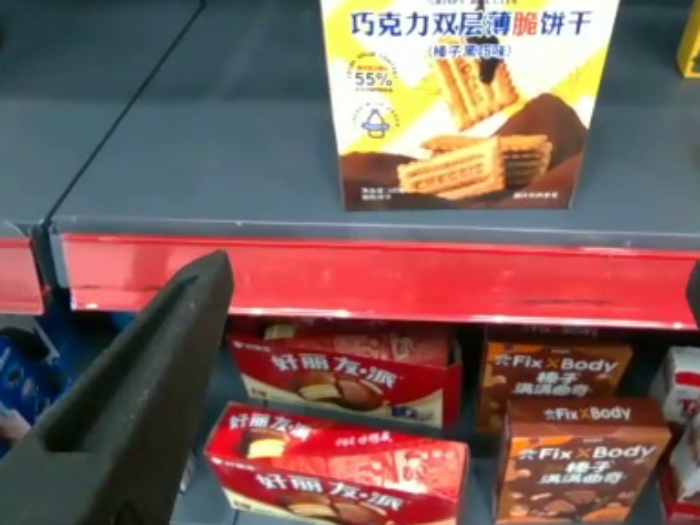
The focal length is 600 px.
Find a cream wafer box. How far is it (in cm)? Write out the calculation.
Pixel: (467, 42)
Opposite edges: (330, 86), (598, 86)
Span in the image = 598 - 330 = 268 px
Real span ≈ 11.6 cm
Distance = focal length * real span / span in the image = 600 * 11.6 / 268 = 26.0 cm
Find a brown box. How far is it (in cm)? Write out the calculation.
Pixel: (584, 445)
Opposite edges: (502, 460), (657, 460)
Span in the image = 657 - 502 = 155 px
Real span ≈ 13.8 cm
Distance = focal length * real span / span in the image = 600 * 13.8 / 155 = 53.4 cm
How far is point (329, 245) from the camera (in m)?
0.30
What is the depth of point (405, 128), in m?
0.27
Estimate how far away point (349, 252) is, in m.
0.30
